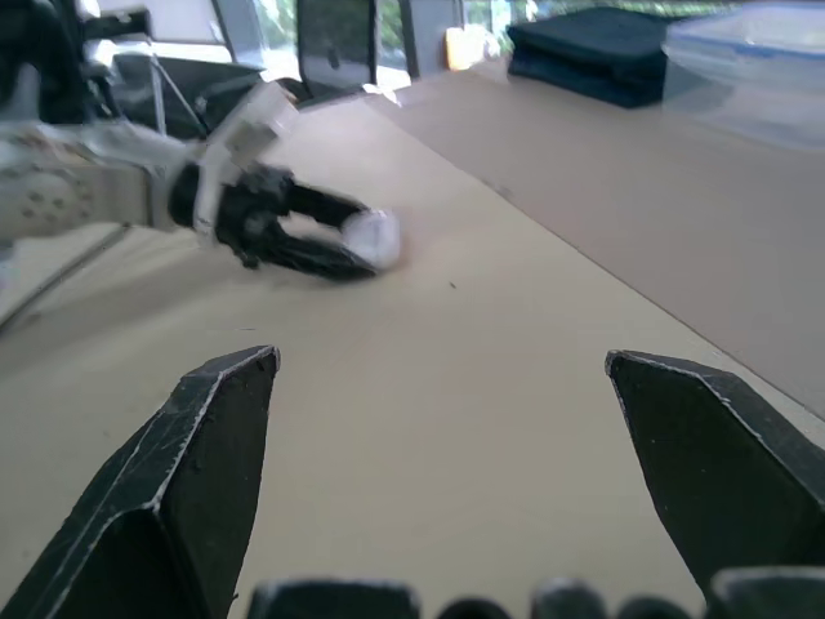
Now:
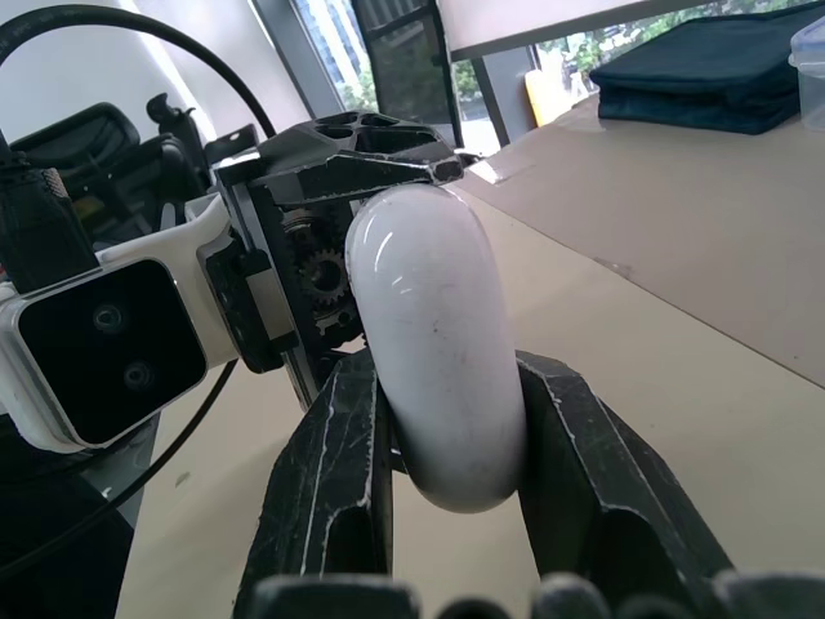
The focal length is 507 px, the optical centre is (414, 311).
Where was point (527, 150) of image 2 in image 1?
[437, 85]
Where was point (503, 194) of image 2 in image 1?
[407, 117]
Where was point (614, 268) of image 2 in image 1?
[494, 188]
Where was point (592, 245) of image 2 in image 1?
[479, 169]
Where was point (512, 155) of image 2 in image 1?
[422, 88]
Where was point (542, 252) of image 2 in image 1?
[434, 167]
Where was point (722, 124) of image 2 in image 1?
[605, 95]
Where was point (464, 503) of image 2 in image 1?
moved
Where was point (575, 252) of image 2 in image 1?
[464, 171]
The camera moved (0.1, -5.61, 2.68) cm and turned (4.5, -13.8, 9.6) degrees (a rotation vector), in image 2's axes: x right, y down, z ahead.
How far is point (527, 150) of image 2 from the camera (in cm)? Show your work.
Match in image 1: (437, 85)
Lens distortion: small
Without the rotation = (437, 85) rotated by (-4.5, 13.8, -9.6) degrees = (524, 114)
Parallax in y = 114 - 150 = -36 px
Pixels from centre = 114 - 311 = -197 px
Depth = (focal length * move down - pixels from centre * move ahead) / parallax = (507 * (-5.61) - (-197) * 2.68) / (-36) = (-2844.27 - (-527.96)) / (-36) = -2316.31 / (-36) = 64.3 cm
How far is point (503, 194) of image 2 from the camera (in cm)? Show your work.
Match in image 1: (407, 117)
Lens distortion: small
Without the rotation = (407, 117) rotated by (-4.5, 13.8, -9.6) degrees = (500, 152)
Parallax in y = 152 - 194 = -42 px
Pixels from centre = 152 - 311 = -159 px
Depth = (focal length * move down - pixels from centre * move ahead) / parallax = (507 * (-5.61) - (-159) * 2.68) / (-42) = (-2844.27 - (-426.12)) / (-42) = -2418.15 / (-42) = 57.6 cm
